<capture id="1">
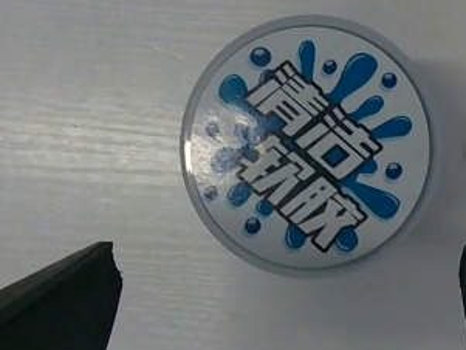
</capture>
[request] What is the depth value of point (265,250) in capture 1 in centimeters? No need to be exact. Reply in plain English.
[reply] Point (265,250) in capture 1 is at a depth of 15 cm.
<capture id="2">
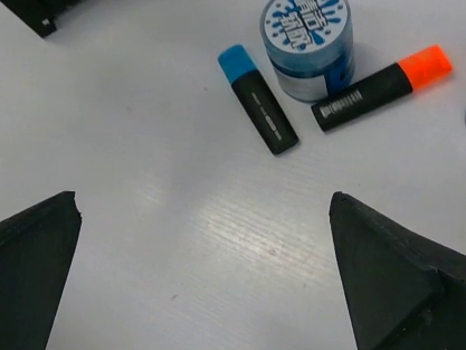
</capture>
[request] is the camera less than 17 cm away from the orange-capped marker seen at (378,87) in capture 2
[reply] no
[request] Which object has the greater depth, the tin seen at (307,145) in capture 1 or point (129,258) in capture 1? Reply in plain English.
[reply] Between the tin seen at (307,145) in capture 1 and point (129,258) in capture 1, the one lying at greater depth is point (129,258) in capture 1.
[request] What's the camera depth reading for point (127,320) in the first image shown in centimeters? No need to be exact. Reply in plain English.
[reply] From the lens, point (127,320) in the first image shown is about 23 cm away.
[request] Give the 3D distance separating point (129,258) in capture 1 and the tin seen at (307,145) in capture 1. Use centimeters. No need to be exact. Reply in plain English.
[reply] The vector from point (129,258) in capture 1 to the tin seen at (307,145) in capture 1 has a length of 11 cm.
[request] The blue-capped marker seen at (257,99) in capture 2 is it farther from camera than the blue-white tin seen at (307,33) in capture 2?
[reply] yes
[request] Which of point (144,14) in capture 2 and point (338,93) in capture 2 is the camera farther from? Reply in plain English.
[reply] Of point (144,14) in capture 2 and point (338,93) in capture 2, the more remote from the camera is point (144,14) in capture 2.
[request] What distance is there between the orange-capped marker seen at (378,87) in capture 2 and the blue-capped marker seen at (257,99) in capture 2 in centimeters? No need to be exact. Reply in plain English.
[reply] The real-world distance between the orange-capped marker seen at (378,87) in capture 2 and the blue-capped marker seen at (257,99) in capture 2 is approximately 9 cm.
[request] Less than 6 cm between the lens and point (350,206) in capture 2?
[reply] no
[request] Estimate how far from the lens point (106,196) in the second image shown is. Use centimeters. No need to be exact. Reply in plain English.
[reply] The camera sees point (106,196) in the second image shown at a depth of 39 cm.
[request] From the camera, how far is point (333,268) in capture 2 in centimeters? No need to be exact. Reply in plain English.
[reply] From the lens, point (333,268) in capture 2 is about 31 cm away.
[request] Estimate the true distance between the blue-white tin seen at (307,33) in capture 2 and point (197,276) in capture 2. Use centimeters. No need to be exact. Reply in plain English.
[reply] The distance separating the blue-white tin seen at (307,33) in capture 2 and point (197,276) in capture 2 is roughly 20 cm.
